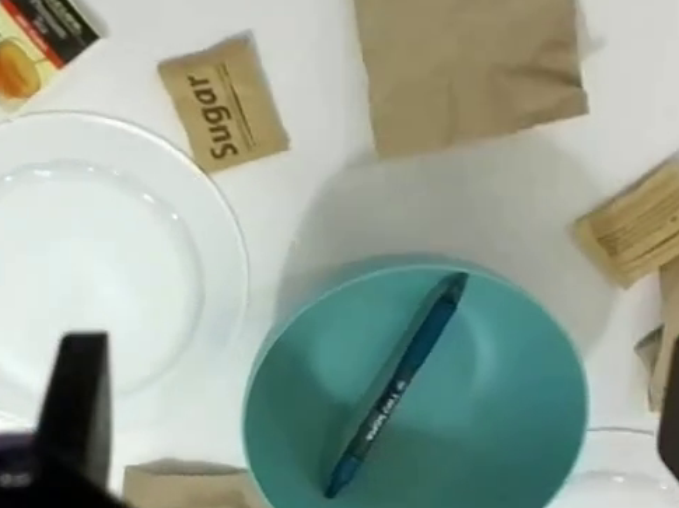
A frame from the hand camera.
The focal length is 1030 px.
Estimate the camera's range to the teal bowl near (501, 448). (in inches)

21.4in

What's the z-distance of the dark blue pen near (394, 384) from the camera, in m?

0.536m

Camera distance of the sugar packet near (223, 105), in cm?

51.1cm

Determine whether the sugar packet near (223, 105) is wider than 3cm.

Yep

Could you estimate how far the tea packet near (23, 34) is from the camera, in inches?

19.7in

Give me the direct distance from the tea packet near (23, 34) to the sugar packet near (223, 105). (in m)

0.104m

